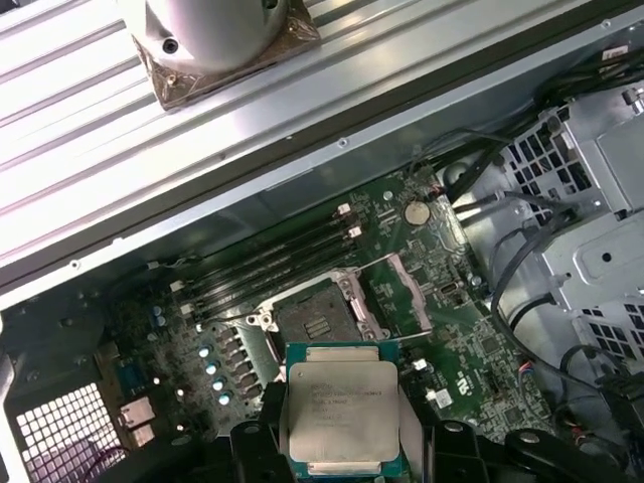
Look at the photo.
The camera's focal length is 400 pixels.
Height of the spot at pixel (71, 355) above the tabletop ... 9.7 cm.
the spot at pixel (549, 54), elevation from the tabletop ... 16.7 cm.
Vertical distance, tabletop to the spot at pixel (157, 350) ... 1.9 cm.
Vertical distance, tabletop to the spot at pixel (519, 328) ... 0.0 cm.
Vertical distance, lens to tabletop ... 34.9 cm.
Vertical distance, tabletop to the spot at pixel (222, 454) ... 23.9 cm.
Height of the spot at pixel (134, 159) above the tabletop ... 0.0 cm.
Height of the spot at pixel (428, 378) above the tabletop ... 2.3 cm.
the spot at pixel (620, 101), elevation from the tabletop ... 9.9 cm.
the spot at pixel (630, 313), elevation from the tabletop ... 6.2 cm.
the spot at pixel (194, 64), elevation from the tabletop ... 2.5 cm.
